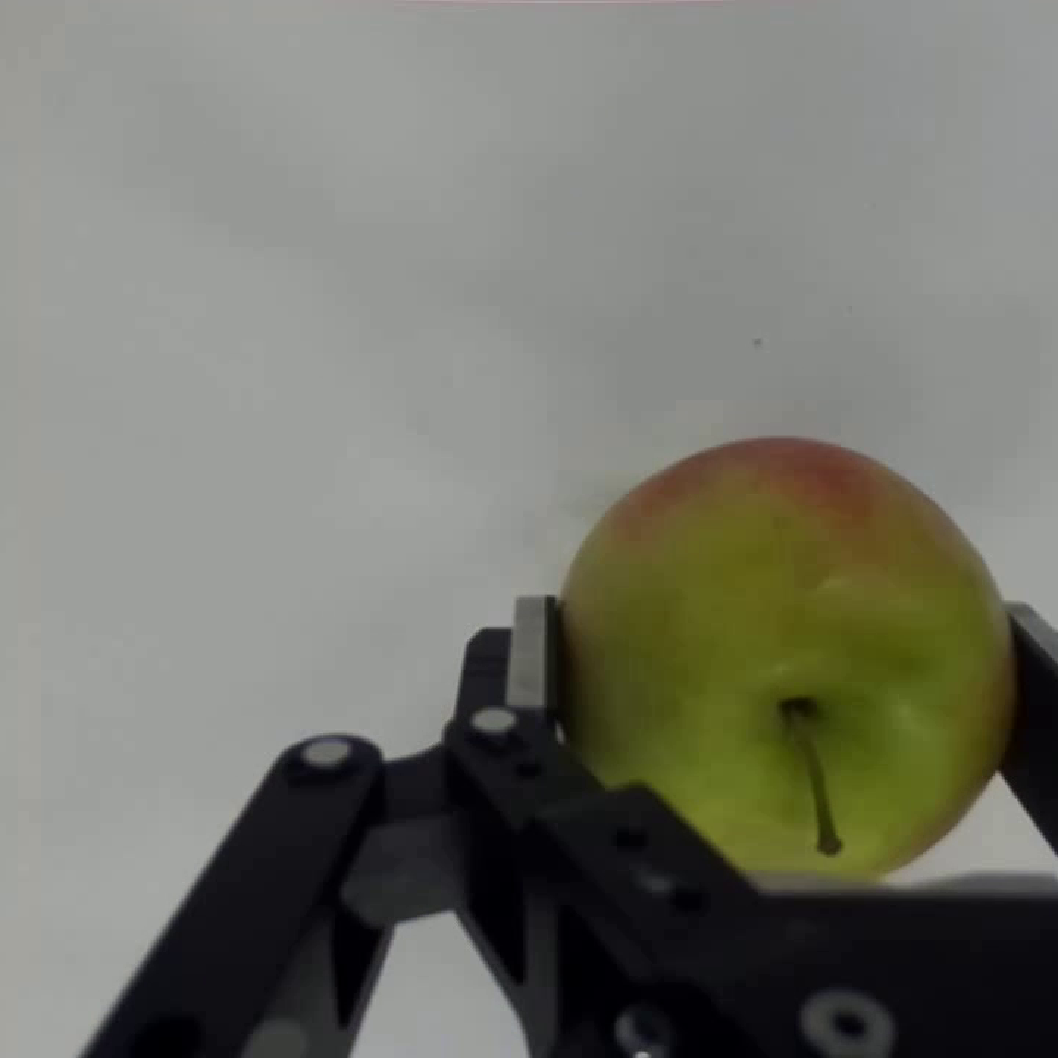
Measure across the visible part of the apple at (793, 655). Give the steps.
Actual size ≈ 6.7 cm
Endpoints: (594, 527), (988, 780)
Apparent size = sqrt((988 - 594)^2 + (780 - 527)^2) = 468 px
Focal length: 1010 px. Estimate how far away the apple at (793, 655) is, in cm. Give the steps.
Depth = focal length * actual size / apparent size = 1010 * 6.7 / 468 = 14.5 cm
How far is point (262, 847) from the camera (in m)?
0.100
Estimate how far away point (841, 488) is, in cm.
14.4
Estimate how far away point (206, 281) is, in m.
0.180
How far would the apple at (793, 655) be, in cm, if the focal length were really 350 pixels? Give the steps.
Depth = focal length * actual size / apparent size = 350 * 6.7 / 468 = 5.0 cm
